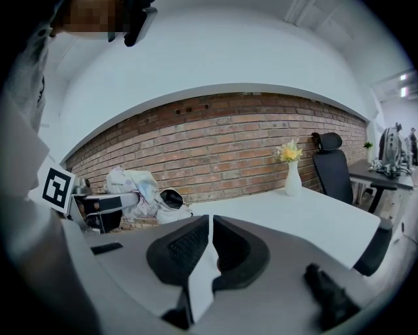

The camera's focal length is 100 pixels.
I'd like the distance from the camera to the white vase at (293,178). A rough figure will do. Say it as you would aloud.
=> Four hundred seventy-three millimetres
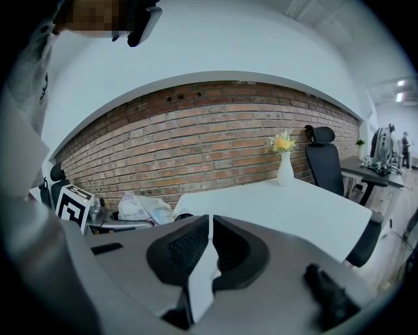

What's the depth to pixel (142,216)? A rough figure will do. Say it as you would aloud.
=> One hundred fifty-eight millimetres
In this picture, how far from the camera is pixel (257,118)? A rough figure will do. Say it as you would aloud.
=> Five hundred eighty-four millimetres
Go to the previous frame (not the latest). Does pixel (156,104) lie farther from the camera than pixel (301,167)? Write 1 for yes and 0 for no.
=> 0
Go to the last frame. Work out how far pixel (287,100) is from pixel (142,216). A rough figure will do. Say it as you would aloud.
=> One thousand forty-seven millimetres
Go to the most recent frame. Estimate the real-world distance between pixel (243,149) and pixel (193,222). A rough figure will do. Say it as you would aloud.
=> Six hundred one millimetres
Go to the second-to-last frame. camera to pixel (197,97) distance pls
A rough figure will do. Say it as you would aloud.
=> Five hundred eighty-nine millimetres
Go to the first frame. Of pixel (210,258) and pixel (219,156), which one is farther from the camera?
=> Pixel (219,156)
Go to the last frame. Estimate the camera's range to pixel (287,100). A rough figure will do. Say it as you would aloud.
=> Five hundred sixty-two millimetres
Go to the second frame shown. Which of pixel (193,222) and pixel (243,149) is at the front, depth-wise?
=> Pixel (193,222)
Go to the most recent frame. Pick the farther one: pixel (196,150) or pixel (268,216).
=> Pixel (196,150)
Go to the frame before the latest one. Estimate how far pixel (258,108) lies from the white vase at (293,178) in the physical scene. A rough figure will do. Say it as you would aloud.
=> Five hundred twelve millimetres
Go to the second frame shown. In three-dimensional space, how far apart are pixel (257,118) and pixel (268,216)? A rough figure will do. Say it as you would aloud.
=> Five hundred eighty-eight millimetres
